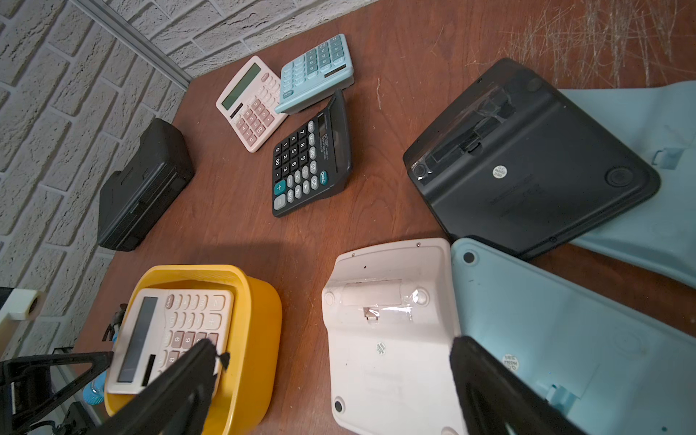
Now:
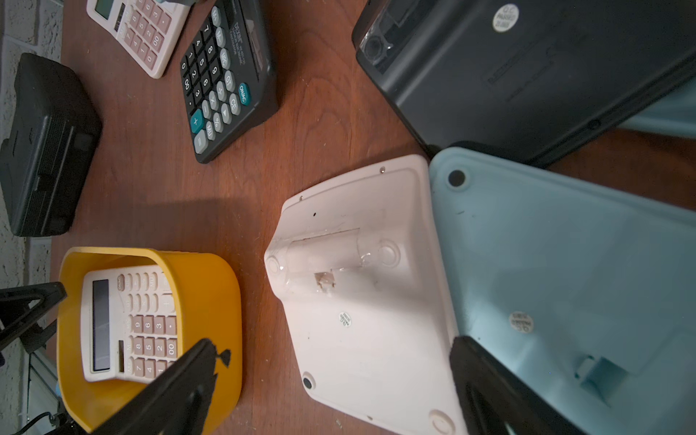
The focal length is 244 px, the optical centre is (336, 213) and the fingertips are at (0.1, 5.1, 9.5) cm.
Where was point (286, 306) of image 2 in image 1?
[331, 335]
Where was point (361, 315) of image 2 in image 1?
[395, 345]
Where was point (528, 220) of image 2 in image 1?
[514, 291]
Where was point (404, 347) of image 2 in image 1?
[425, 374]
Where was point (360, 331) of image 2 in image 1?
[392, 358]
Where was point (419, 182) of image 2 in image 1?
[444, 256]
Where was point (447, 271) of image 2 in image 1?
[460, 320]
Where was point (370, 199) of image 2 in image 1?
[409, 261]
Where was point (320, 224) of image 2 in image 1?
[370, 274]
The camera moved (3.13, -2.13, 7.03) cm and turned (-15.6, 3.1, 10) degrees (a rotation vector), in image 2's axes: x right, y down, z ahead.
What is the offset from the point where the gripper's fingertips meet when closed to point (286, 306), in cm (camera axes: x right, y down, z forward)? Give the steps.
In image 1: (331, 335)
Lens distortion: small
Without the rotation = (331, 335) rotated by (15.6, -3.1, -10) degrees = (333, 261)
Parallax in x = 333 - 286 = 47 px
Pixels from centre = 333 - 336 = -3 px
Depth = (focal length × move right - pixels from centre × move ahead) / parallax = (244 × 3.13 - (-3) × 7.03) / 47 = (763.72 - (-21.09)) / 47 = 784.81 / 47 = 16.7 cm
Right of the camera ≈ -3.4 cm
Down from the camera ≈ 5.9 cm
From the fingertips = (right, down, depth) - fingertips = (-3.4, 5.9, 16.7) - (0.1, 5.1, 9.5) = (-3.5, 0.8, 7.2) cm
Would closing now pinch that exact spot? no
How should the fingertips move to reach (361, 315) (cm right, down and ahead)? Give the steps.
In image 1: (395, 345)
Lens distortion: small
Without the rotation = (395, 345) rotated by (15.6, -3.1, -10) degrees = (391, 258)
Parallax in y = 258 - 315 = -57 px
Pixels from centre = 258 - 213 = 45 px
Depth = (focal length × move down - pixels from centre × move ahead) / parallax = (244 × (-2.13) - 45 × 7.03) / (-57) = (-519.72 - 316.35) / (-57) = -836.07 / (-57) = 14.7 cm
Right of the camera ≈ 1.5 cm
Down from the camera ≈ 5.7 cm
From the fingertips = (right, down, depth) - fingertips = (1.5, 5.7, 14.7) - (0.1, 5.1, 9.5) = (1.4, 0.6, 5.2) cm
Would closing now pinch that exact spot? no
